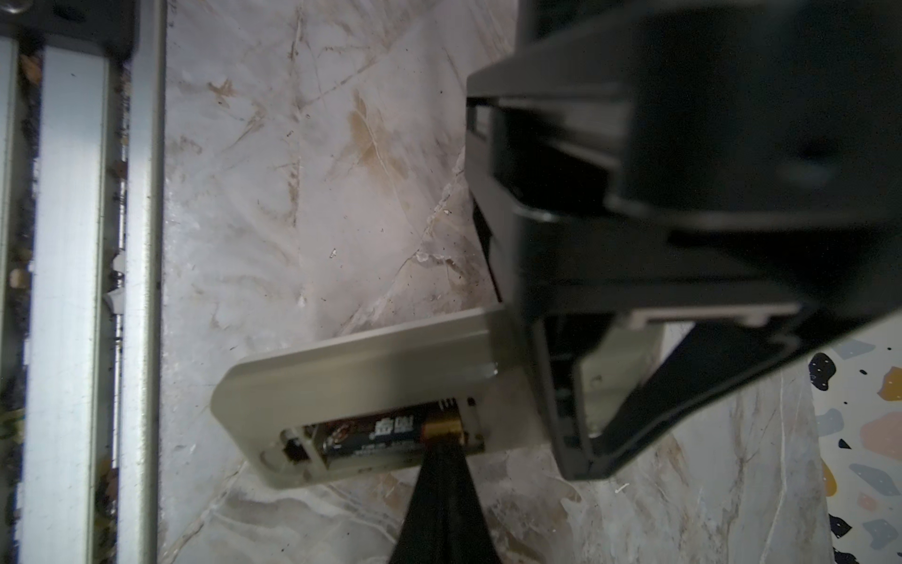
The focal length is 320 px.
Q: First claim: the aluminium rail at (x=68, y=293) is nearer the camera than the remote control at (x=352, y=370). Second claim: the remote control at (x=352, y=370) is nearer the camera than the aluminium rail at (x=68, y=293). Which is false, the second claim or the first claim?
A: the first claim
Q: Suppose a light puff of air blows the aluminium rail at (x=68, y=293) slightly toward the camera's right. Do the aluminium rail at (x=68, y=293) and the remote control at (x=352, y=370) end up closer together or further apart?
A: closer together
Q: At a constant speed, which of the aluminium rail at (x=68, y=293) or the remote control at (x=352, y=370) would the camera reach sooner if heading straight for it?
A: the remote control
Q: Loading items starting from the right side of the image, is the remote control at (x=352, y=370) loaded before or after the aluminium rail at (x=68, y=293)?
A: before
